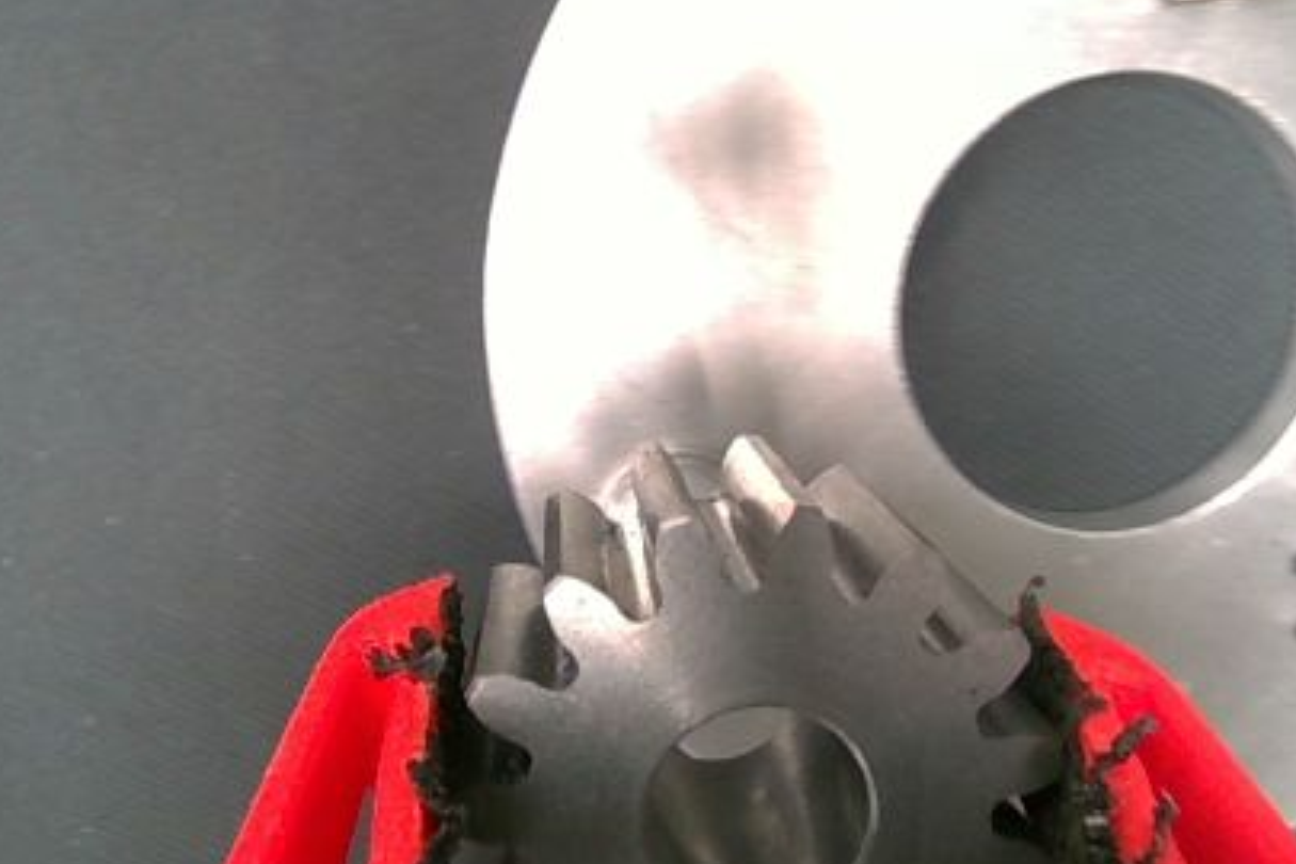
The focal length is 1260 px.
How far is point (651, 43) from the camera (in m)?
0.14
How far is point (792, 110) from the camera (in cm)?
13.7
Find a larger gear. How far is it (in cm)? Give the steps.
Location: (753, 689)
Endpoints: (529, 764), (1054, 764)
Apparent span = 1054 - 529 = 525 px
Physical span ≈ 3.5 cm
Distance = focal length * physical span / apparent span = 1260 * 3.5 / 525 = 8.4 cm
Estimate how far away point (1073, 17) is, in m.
0.14
